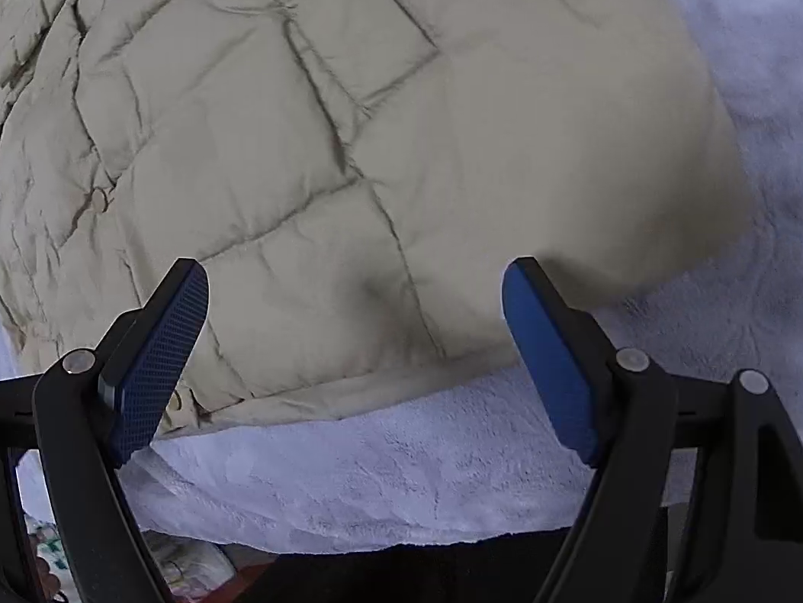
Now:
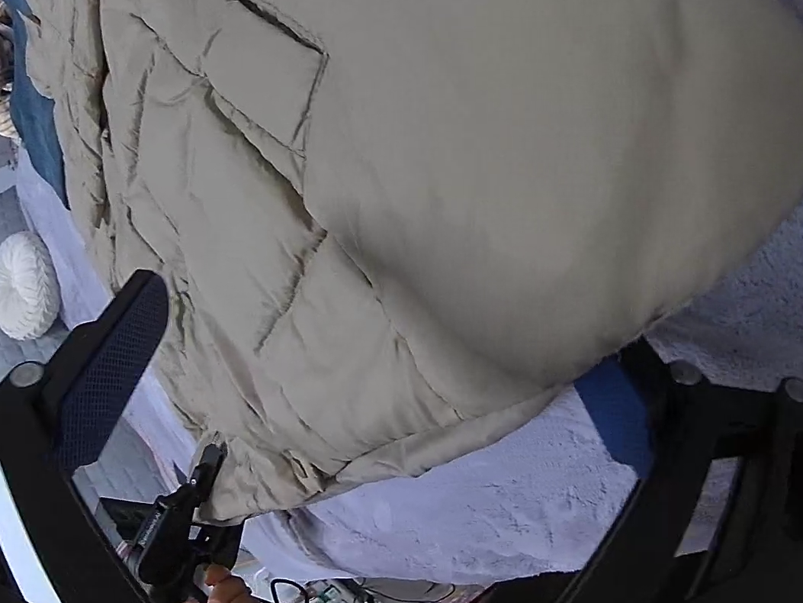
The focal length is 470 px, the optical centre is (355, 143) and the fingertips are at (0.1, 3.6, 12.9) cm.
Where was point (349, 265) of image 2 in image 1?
[377, 212]
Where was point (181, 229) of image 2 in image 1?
[154, 126]
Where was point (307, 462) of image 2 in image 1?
[189, 393]
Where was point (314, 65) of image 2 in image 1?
[425, 53]
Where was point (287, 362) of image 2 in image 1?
[231, 288]
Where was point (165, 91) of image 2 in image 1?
out of view
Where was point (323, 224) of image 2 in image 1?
[368, 174]
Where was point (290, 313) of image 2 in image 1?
[262, 242]
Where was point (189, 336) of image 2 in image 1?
[84, 235]
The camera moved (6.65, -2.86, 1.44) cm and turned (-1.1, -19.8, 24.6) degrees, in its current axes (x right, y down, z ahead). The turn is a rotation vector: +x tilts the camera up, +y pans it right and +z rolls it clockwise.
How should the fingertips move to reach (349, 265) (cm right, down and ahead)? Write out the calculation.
Match in image 1: (377, 212)
Lens distortion: small
With the camera's turn undone = (377, 212) rotated by (1.1, 19.8, -24.6) degrees = (572, 155)
Shift in x = 572 - 349 = 223 px
Pixels from centre = 572 - 355 = 217 px
Depth = (focal length * move right - pixels from centre * move ahead) / shift = (470 * 6.65 - 217 * 1.44) / 223 = (3125.5 - 312.48) / 223 = 2813.02 / 223 = 12.6 cm
Right of the camera = (x - centre x) * depth / focal length = (349 - 355) * 12.6 / 470 = -0.2 cm
Down from the camera = (y - centre y) * depth / focal length = (265 - 143) * 12.6 / 470 = 3.3 cm
From the fingertips = (right, down, depth) - fingertips = (-0.2, 3.3, 12.6) - (0.1, 3.6, 12.9) = (-0.3, -0.3, -0.3) cm
Between the fingers? yes
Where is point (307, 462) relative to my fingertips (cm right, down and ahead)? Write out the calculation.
Match in image 1: (189, 393)
Lens distortion: large, but it has little effect on this depth
With the camera's turn undone = (189, 393) rotated by (1.1, 19.8, -24.6) degrees = (465, 388)
Shift in x = 465 - 307 = 158 px
Pixels from centre = 465 - 355 = 110 px
Depth = (focal length * move right - pixels from centre * move ahead) / shift = (470 * 6.65 - 110 * 1.44) / 158 = (3125.5 - 158.4) / 158 = 2967.1 / 158 = 18.8 cm
Right of the camera ≈ -2.3 cm
Down from the camera ≈ 15.3 cm
From the fingertips = (right, down, depth) - fingertips = (-2.3, 15.3, 18.8) - (0.1, 3.6, 12.9) = (-2.4, 11.7, 5.9) cm
Between the fingers? no
